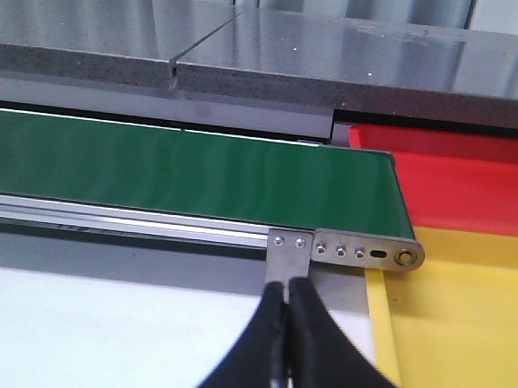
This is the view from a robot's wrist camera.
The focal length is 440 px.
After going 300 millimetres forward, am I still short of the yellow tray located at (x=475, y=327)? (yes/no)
No
